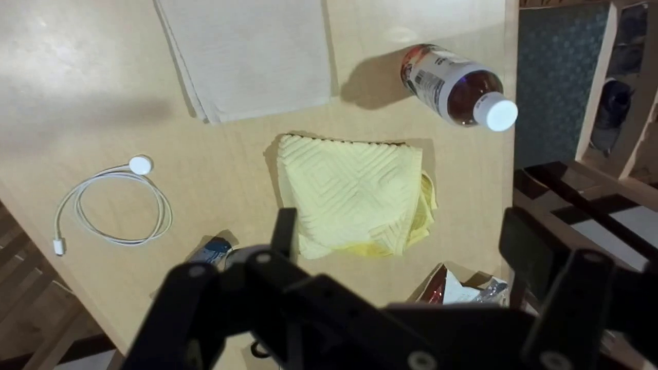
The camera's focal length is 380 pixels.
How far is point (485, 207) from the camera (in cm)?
65.5
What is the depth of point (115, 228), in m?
0.570
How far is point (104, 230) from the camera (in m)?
0.569
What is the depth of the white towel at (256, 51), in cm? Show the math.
Physical span ≈ 18.5 cm
Endpoints: (177, 62), (326, 42)
Apparent span = √((326 - 177)² + (62 - 42)²) = 150 px
Distance from the camera = focal length · physical span / apparent span = 380 · 18.5 / 150 = 46.9 cm
